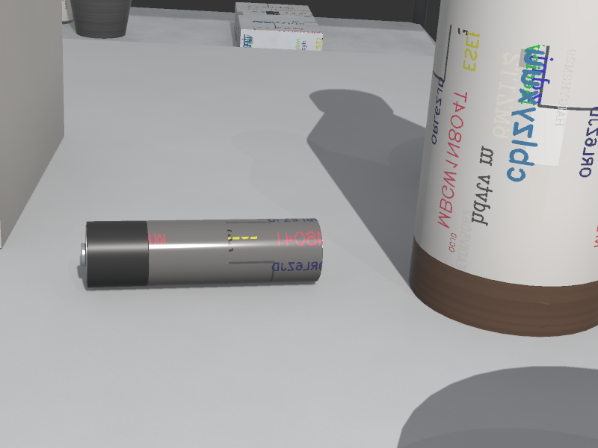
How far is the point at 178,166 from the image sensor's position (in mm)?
385

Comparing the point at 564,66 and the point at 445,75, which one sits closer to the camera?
the point at 564,66

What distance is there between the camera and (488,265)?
0.891 feet

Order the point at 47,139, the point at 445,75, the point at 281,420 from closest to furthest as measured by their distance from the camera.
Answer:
the point at 281,420
the point at 445,75
the point at 47,139

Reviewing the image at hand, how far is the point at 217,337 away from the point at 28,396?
52 millimetres

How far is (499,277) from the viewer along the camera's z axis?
0.890 ft

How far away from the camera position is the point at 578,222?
26.5 centimetres

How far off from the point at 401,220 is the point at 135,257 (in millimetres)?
106

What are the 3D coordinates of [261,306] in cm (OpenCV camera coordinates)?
(-1.0, 2.3, 28.2)

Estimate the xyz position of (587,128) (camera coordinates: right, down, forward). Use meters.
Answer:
(0.071, -0.024, 0.255)

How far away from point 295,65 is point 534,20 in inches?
12.27

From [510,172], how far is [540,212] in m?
0.013

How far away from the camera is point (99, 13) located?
1.232 meters

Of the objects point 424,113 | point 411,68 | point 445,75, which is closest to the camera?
point 445,75

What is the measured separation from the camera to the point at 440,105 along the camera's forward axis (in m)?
0.273

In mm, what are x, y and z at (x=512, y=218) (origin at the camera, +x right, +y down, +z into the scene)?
(55, -1, 265)

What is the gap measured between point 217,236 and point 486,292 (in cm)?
7.4

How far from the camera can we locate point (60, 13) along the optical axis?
388mm

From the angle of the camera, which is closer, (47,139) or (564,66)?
(564,66)

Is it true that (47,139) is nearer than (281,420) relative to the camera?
No

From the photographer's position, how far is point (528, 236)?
266 millimetres

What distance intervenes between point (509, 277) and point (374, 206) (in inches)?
3.79

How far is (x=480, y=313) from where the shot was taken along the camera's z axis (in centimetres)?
27.7
